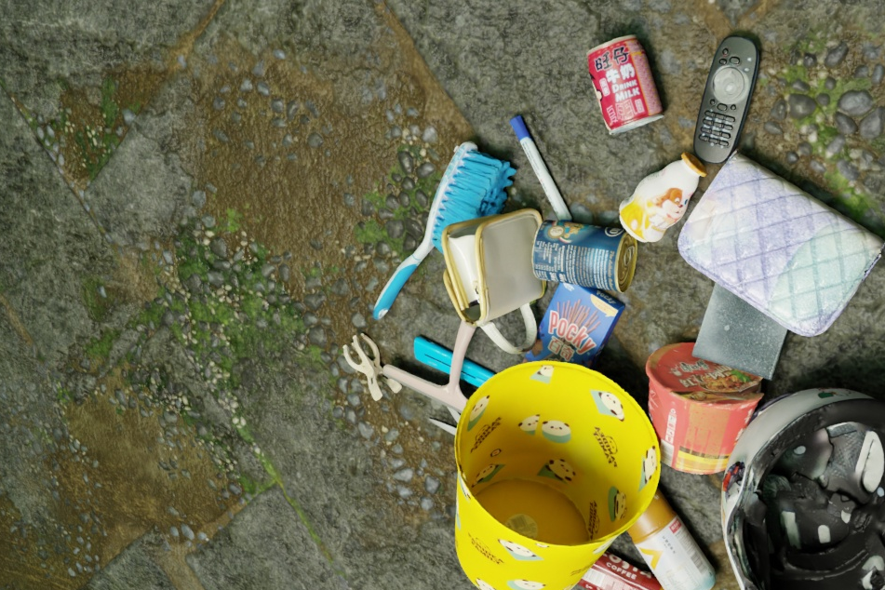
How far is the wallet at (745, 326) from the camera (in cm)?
97.6
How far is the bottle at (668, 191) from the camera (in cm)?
97.3
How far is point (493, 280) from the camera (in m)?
1.006
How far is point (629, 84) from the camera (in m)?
0.921
